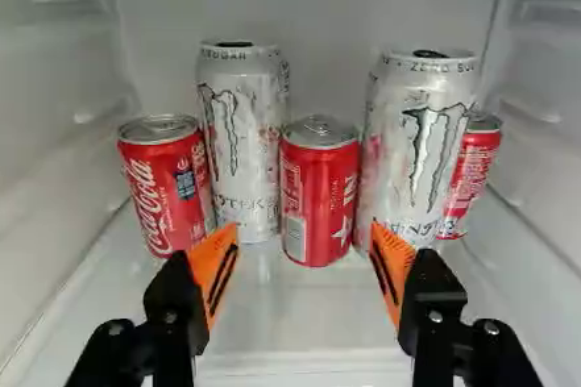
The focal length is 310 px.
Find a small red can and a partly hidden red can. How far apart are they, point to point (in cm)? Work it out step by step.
Small red can: at (319, 196), depth ≈ 21.0 cm
Partly hidden red can: at (473, 166), depth ≈ 23.1 cm
Difference across the image ≈ 11.7 cm
Depth difference = 23.1 − 21.0 = 2.1 cm
Total distance = √(difference across the image² + depth difference²) = √(11.7² + 2.1²) = 11.9 cm
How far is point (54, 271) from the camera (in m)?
0.219
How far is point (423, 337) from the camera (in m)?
0.114
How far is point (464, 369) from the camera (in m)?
0.111
